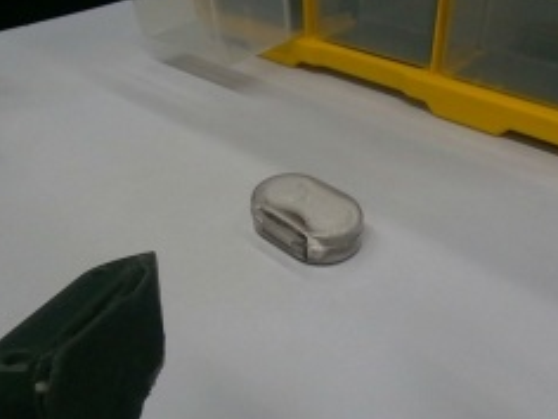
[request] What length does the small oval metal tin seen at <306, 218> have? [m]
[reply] 0.064
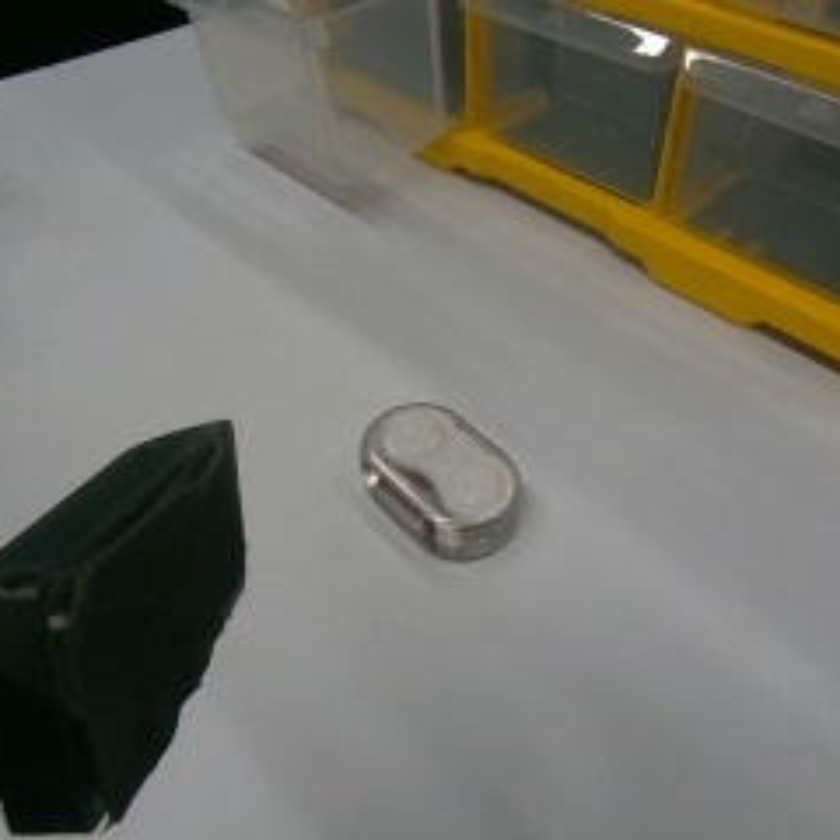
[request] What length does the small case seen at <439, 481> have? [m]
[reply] 0.064
